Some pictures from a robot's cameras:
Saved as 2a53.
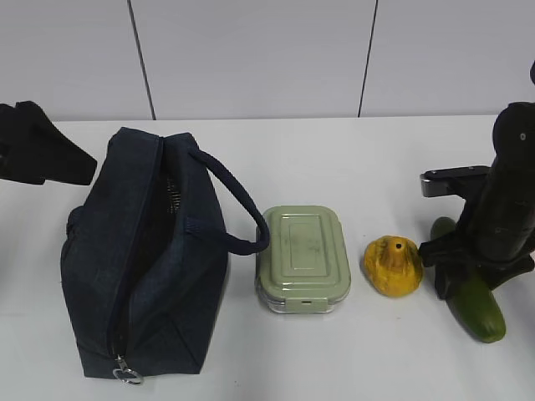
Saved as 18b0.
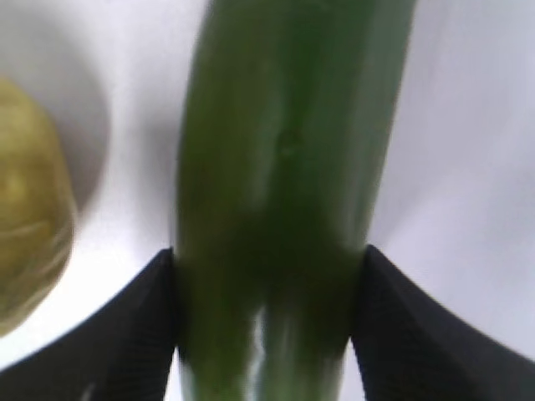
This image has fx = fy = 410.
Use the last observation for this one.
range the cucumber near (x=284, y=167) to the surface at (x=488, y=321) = 11 centimetres
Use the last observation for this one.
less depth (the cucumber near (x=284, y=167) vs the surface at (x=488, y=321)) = the cucumber near (x=284, y=167)
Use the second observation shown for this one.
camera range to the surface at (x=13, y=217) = 8 centimetres
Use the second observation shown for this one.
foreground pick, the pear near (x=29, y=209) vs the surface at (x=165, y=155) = the pear near (x=29, y=209)
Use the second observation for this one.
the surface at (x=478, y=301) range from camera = 14 centimetres
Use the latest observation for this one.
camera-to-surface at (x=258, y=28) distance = 8 centimetres
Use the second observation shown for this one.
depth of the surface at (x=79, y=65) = 11 centimetres
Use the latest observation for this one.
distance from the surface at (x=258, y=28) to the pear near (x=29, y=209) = 6 centimetres
